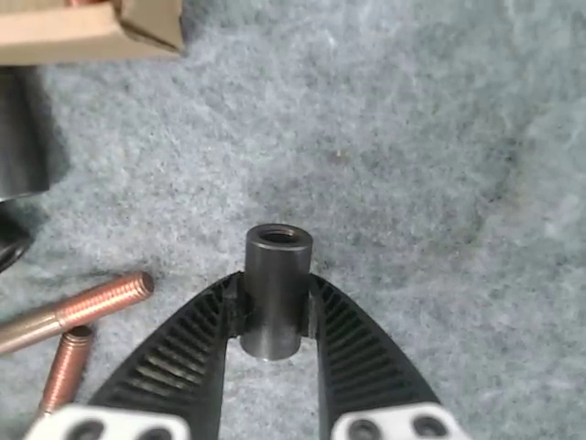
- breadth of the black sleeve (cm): 1.7
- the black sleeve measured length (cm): 3.8
